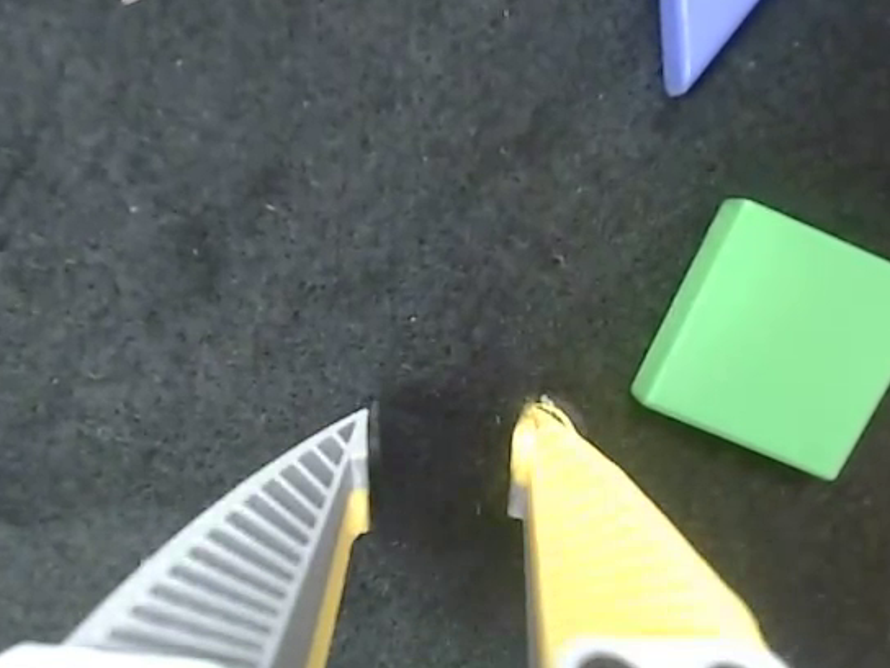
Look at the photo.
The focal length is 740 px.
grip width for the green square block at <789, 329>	1.5 in
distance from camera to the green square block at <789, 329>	5.0 in
